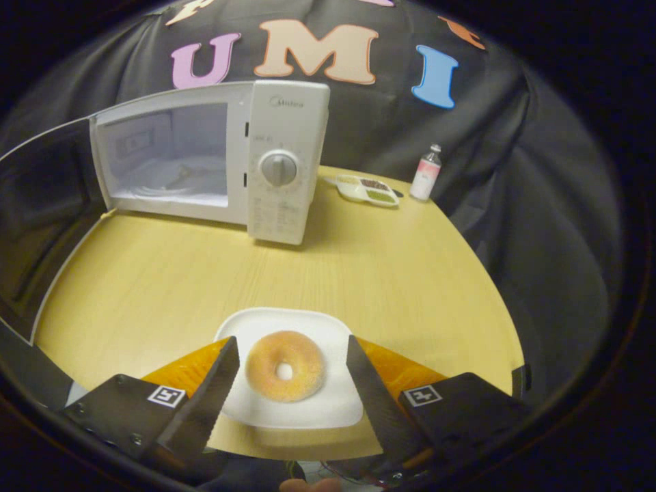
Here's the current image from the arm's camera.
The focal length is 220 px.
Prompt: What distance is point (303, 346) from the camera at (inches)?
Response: 6.9

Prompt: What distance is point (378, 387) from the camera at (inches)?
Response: 3.3

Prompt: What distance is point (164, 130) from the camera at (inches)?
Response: 11.7

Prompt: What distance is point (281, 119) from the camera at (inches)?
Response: 8.2

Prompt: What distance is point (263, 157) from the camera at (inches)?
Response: 9.2

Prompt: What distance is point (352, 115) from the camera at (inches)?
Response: 24.5

